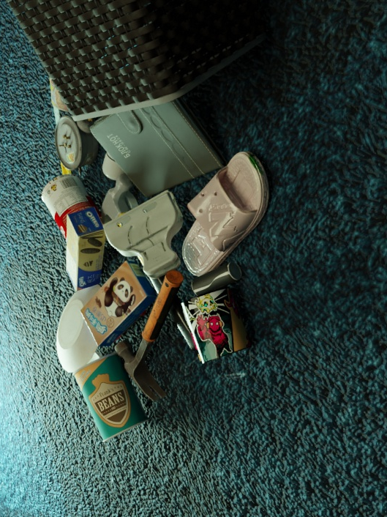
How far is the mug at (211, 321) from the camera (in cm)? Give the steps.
Opposite edges: (204, 294), (226, 354)
True span across the line of sight ≈ 10.1 cm
Span in pixels = √((226 - 204)² + (354 - 294)²) = 64 px
Focal length ≈ 670 px
Depth = focal length × true span / span in pixels = 670 × 10.1 / 64 = 105.7 cm
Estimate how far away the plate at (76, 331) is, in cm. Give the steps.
Opposite edges: (78, 290), (75, 371)
True span across the line of sight ≈ 16.6 cm
Span in pixels = √((78 - 75)² + (371 - 290)²) = 81 px
Depth = focal length × true span / span in pixels = 670 × 16.6 / 81 = 137.3 cm
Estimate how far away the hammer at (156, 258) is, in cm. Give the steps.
Opposite edges: (122, 173), (194, 348)
True span across the line of sight ≈ 33.0 cm
Span in pixels = √((194 - 122)² + (348 - 173)²) = 189 px
Depth = focal length × true span / span in pixels = 670 × 33.0 / 189 = 117.0 cm
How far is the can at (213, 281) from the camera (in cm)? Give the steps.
Opposite edges: (192, 290), (240, 268)
True span across the line of sight ≈ 8.2 cm
Span in pixels = √((240 - 192)² + (290 - 268)²) = 53 px
Depth = focal length × true span / span in pixels = 670 × 8.2 / 53 = 103.7 cm
